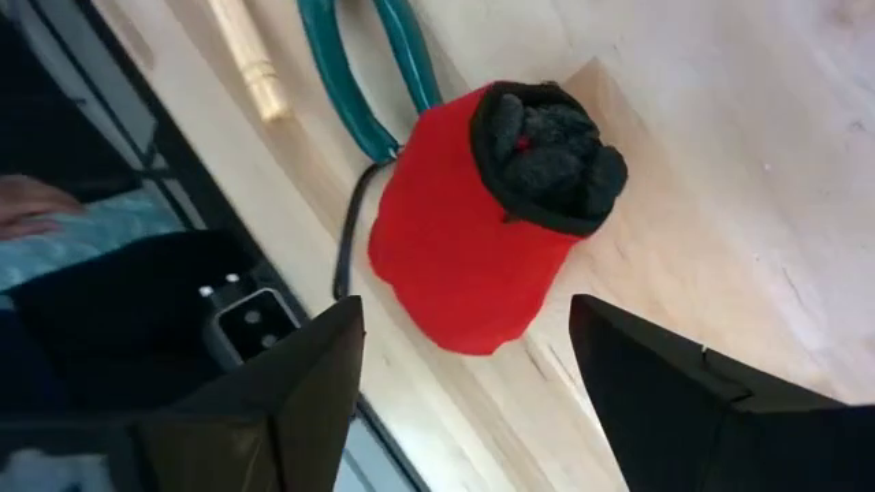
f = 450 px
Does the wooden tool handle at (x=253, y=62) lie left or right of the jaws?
left
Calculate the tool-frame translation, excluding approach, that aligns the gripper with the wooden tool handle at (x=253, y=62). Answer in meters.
left by 0.096, up by 0.063
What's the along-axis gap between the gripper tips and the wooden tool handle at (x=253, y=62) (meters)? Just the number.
0.129
